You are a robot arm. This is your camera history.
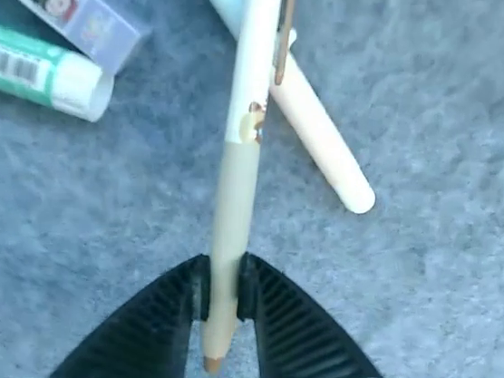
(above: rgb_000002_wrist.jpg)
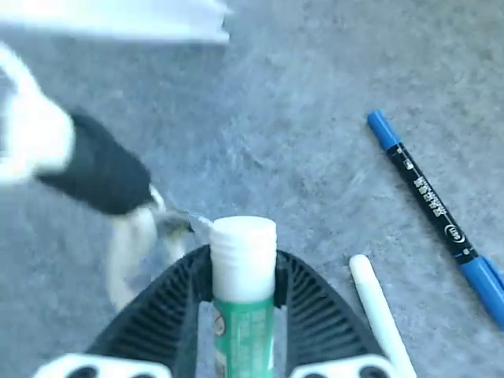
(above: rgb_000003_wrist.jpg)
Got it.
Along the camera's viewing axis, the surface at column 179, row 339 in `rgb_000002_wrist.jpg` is 9.4 cm out.
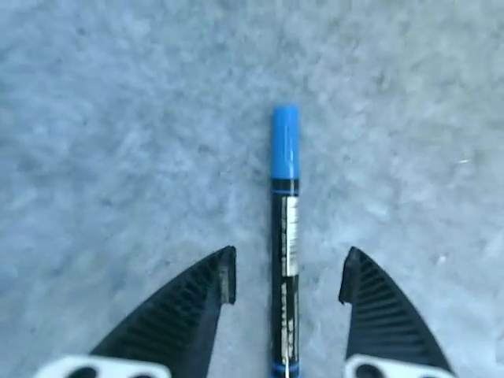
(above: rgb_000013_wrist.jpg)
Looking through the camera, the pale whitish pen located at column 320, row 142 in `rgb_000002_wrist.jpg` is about 13.6 cm away.
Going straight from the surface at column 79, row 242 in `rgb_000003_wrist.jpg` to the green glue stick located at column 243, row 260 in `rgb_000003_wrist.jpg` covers 13.2 cm.
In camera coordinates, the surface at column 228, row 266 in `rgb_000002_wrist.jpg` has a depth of 12.4 cm.
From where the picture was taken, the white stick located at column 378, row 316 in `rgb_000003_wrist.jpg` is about 18.4 cm away.
